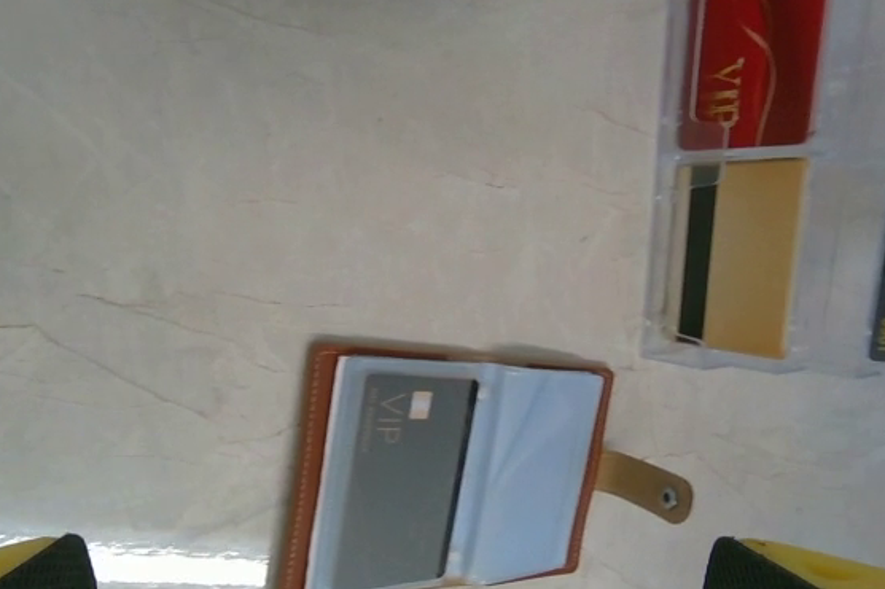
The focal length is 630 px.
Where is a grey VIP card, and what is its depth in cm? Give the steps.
Pixel: (400, 483)
Endpoints: (385, 587), (422, 377)
Span in the image = sqrt((422 - 385)^2 + (587 - 377)^2) = 213 px
Real span: about 8.6 cm
Distance from the camera = focal length * real span / span in the image = 630 * 8.6 / 213 = 25.4 cm
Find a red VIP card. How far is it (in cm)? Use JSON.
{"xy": [752, 48], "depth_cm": 27.1}
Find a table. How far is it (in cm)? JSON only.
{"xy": [214, 191], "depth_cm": 20.0}
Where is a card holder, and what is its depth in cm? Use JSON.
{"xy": [443, 486], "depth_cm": 25.5}
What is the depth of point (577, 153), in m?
0.273
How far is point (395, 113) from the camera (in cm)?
22.7
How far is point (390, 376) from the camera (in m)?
0.234
